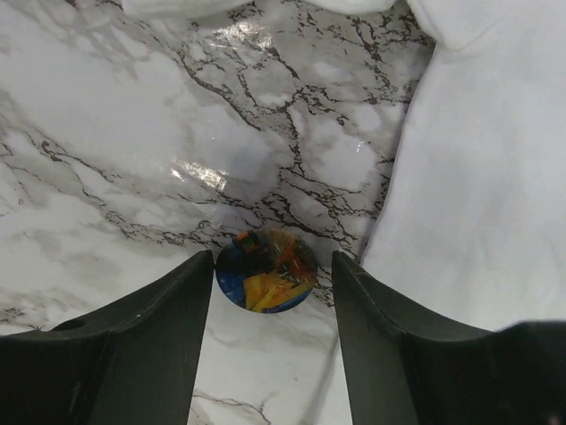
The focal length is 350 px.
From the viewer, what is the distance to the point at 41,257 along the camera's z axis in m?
0.164

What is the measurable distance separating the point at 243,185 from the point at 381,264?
0.067 metres

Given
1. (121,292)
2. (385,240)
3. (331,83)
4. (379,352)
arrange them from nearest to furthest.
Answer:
(379,352) → (331,83) → (385,240) → (121,292)

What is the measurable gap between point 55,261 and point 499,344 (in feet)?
0.600

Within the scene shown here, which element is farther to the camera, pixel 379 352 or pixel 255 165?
pixel 255 165

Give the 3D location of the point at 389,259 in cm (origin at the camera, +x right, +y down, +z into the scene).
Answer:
(4.5, 2.0, 14.7)

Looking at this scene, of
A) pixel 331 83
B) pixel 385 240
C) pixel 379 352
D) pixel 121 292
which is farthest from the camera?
pixel 121 292

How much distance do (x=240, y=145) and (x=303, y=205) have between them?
0.034 m

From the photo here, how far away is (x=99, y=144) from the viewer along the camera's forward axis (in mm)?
139

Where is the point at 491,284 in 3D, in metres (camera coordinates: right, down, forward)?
(0.090, 0.031, 0.148)

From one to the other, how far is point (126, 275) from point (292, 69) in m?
0.119

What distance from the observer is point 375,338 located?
3.11 inches

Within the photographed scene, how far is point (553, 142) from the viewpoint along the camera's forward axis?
0.406ft

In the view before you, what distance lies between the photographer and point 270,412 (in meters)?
0.195

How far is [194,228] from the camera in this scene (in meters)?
0.151

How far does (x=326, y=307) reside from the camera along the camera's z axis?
162 millimetres

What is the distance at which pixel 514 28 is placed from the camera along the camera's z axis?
0.111 metres

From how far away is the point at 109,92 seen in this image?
0.131 metres

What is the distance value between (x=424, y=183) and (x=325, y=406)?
0.131 meters

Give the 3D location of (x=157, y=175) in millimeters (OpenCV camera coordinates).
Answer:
(-51, -15, 143)

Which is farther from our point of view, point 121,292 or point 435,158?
point 121,292

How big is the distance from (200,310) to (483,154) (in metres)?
0.119

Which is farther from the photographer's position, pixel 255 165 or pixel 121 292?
pixel 121 292
